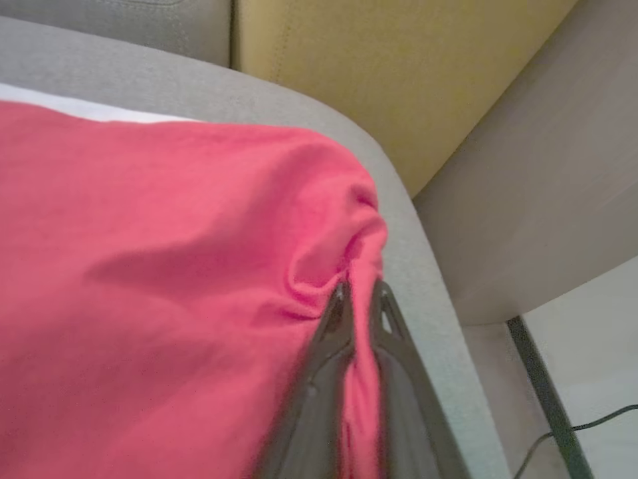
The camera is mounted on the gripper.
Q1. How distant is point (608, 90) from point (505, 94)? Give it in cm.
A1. 13 centimeters.

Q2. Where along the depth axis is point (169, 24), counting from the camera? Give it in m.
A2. 0.36 meters.

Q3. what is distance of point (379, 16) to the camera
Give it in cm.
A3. 31 centimeters.

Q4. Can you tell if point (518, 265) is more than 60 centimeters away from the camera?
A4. No.

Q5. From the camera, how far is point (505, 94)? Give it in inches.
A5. 16 inches.

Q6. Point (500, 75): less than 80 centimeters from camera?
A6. Yes.

